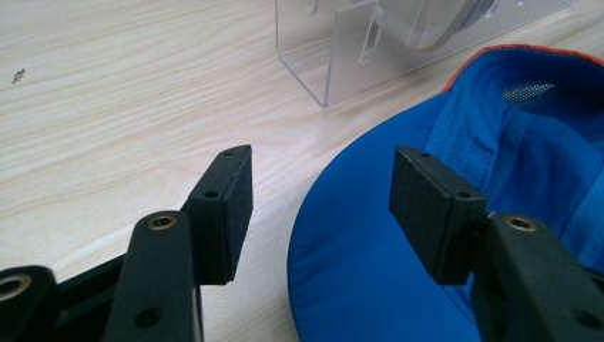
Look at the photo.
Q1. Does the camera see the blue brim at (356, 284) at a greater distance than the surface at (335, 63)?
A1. No.

